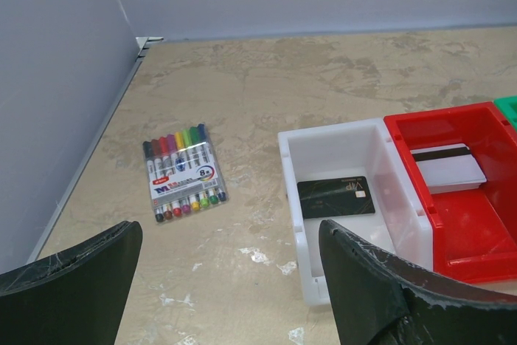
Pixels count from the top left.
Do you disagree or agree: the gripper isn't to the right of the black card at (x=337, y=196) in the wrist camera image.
Agree
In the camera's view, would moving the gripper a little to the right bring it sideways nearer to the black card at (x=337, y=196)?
Yes
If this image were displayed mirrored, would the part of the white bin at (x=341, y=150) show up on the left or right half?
Left
